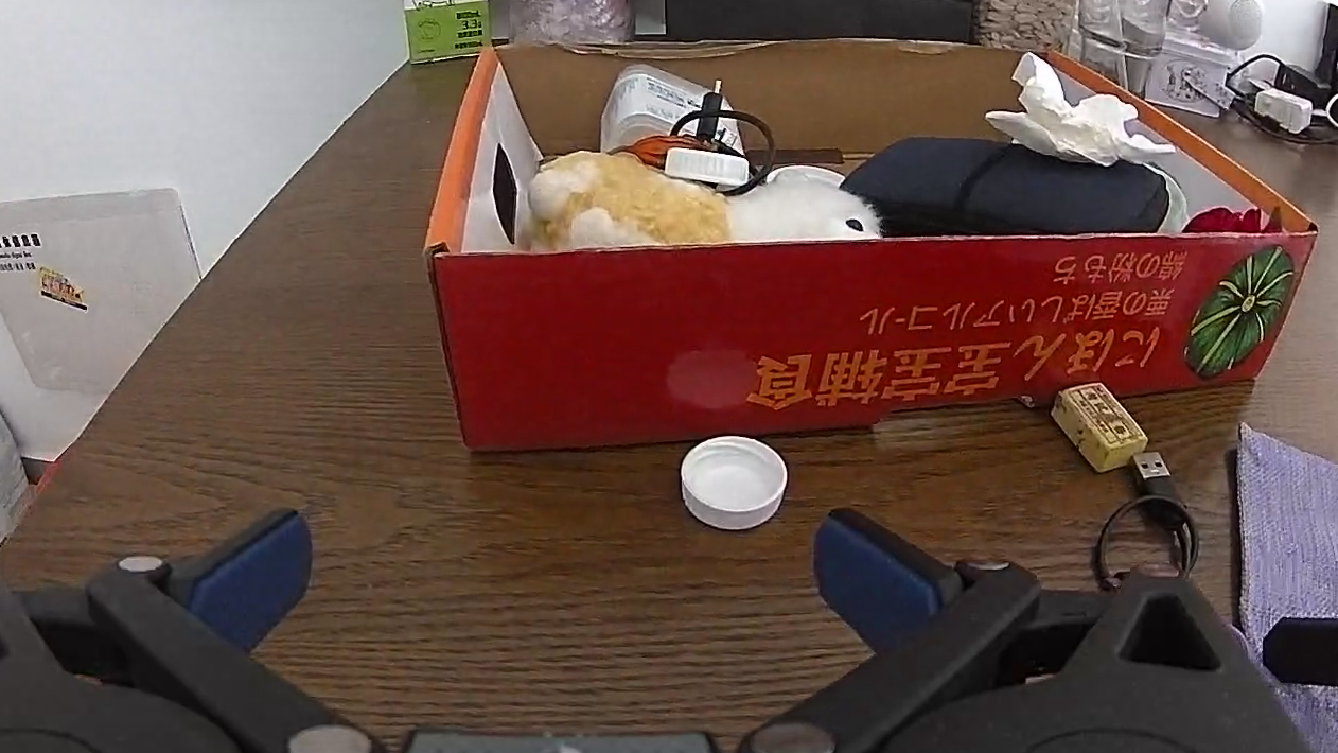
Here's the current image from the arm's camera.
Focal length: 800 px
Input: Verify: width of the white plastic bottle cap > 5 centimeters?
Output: no
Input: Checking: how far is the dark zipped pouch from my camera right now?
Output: around 26.6 centimeters
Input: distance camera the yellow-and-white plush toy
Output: around 24.9 centimeters
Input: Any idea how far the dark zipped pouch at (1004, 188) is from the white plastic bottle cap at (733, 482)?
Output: around 16.1 centimeters
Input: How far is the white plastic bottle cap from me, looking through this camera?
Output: around 21.9 centimeters
